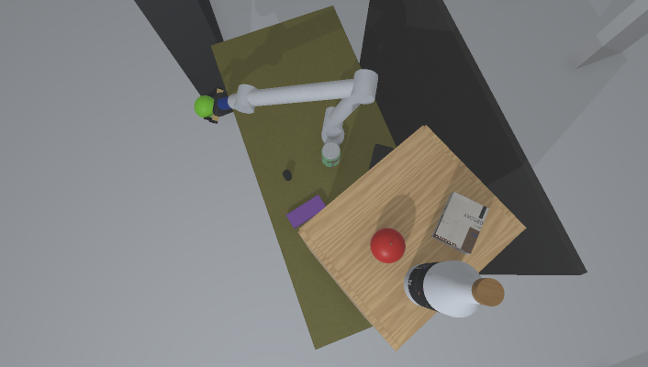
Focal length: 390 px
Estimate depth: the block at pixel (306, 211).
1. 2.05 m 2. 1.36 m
2

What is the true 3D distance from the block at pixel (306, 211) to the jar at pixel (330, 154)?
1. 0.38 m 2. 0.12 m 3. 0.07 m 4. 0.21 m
4

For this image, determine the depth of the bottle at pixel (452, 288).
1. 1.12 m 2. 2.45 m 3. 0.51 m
3

